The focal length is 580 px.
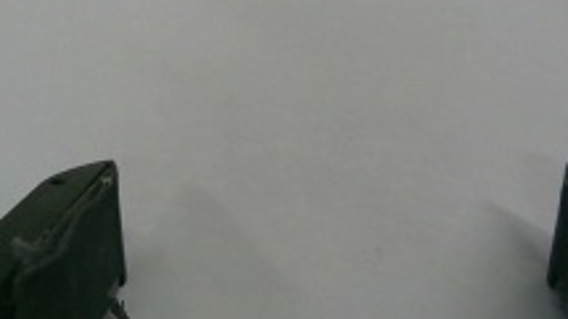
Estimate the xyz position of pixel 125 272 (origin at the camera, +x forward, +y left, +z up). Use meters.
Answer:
(0.114, 0.031, -0.023)

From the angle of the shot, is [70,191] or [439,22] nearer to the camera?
[70,191]

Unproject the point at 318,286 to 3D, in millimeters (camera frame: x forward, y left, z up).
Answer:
(116, -7, -26)

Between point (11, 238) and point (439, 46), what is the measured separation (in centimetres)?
11.1

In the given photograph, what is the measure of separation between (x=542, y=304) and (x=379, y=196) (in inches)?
1.53

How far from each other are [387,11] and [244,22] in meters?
0.04

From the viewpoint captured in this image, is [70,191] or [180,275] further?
[180,275]

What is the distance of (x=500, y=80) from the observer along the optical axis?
5.52 inches

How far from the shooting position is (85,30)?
143 mm

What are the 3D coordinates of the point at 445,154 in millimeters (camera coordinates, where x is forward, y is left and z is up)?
(131, -37, 1)

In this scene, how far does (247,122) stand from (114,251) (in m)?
0.05

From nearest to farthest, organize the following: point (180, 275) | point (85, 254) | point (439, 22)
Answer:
point (85, 254) < point (180, 275) < point (439, 22)

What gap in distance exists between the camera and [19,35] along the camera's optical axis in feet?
0.47

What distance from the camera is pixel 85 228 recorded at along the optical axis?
78 millimetres

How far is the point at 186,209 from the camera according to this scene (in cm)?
12.2

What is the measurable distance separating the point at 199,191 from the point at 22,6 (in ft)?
0.23

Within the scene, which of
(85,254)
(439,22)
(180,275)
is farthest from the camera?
(439,22)

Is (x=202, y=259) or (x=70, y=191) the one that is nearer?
(x=70, y=191)

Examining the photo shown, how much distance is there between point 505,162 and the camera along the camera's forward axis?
13.0 centimetres

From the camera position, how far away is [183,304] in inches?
4.46

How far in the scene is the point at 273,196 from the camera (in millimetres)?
125

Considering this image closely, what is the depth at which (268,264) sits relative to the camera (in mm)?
118

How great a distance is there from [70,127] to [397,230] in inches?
3.01
